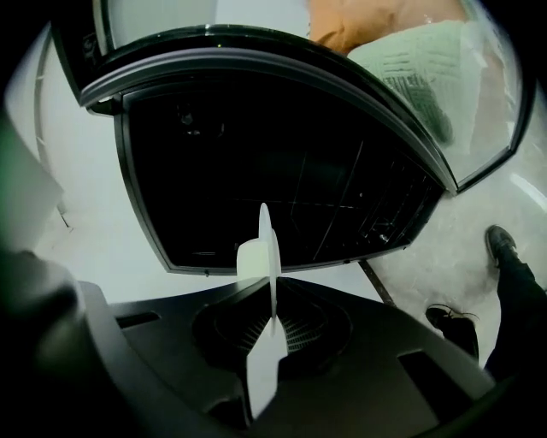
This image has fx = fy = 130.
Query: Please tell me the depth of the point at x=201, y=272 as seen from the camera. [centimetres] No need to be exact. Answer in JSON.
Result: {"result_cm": 27}
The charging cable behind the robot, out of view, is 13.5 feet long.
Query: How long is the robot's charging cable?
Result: The charging cable is 13.5 feet long.
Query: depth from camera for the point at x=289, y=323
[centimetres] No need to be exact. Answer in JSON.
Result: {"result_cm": 8}
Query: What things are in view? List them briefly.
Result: gripper, black boxy object, clear panel, orange and pale green items, dark shoes, floor
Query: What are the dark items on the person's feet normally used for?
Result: protecting feet while walking
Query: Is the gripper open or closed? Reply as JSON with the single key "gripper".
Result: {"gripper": "closed"}
